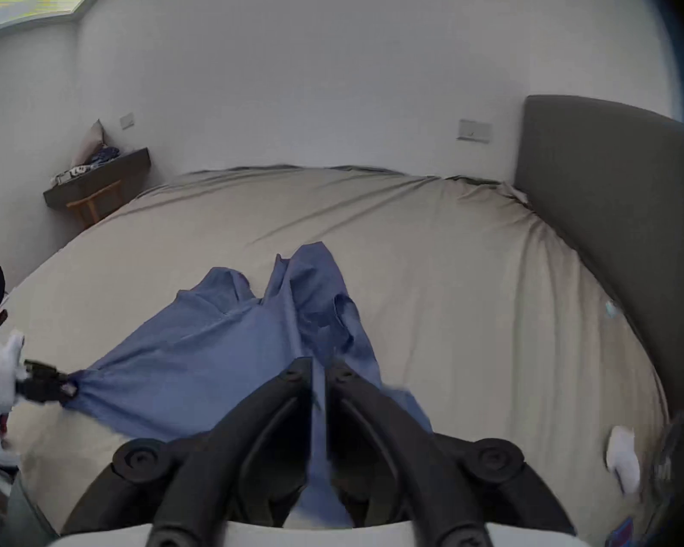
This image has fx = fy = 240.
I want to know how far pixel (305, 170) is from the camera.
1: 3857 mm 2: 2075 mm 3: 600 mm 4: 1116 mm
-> 4: 1116 mm
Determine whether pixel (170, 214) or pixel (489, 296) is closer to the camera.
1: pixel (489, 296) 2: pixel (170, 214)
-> 1: pixel (489, 296)
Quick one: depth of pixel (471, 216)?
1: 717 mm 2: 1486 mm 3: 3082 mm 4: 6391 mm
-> 1: 717 mm
